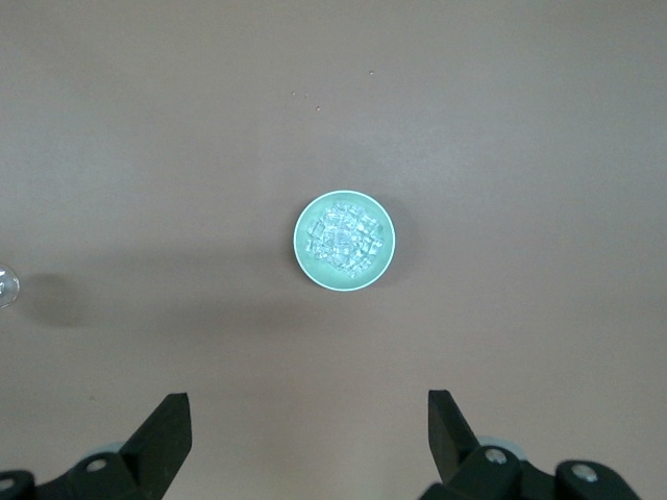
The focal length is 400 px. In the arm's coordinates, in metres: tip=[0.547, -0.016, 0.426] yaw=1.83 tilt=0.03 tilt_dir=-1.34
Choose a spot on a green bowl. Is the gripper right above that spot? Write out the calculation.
Green bowl: pixel (318, 270)
Going straight down, the gripper lands at: (333, 260)
Offset right in the image ≈ -0.021 m
Offset up in the image ≈ -0.013 m
Image right, in the arm's axes = (cos(yaw), sin(yaw)) = (cos(1.83), sin(1.83)) = (-0.256, 0.967)
Image up, in the arm's axes = (-sin(yaw), cos(yaw)) = (-0.967, -0.256)
Move = offset right × image right + offset up × image up = -0.021 × (-0.256, 0.967) + (-0.013) × (-0.967, -0.256) = (0.018, -0.017) m
Goal = tip + move = (0.547, -0.016) + (0.018, -0.017) = (0.565, -0.033) m
Length of the move = √(0.018² + (-0.017)²) = 0.025 m
Lined up (within 0.02 m)? 0.025 ≥ 0.02, so no
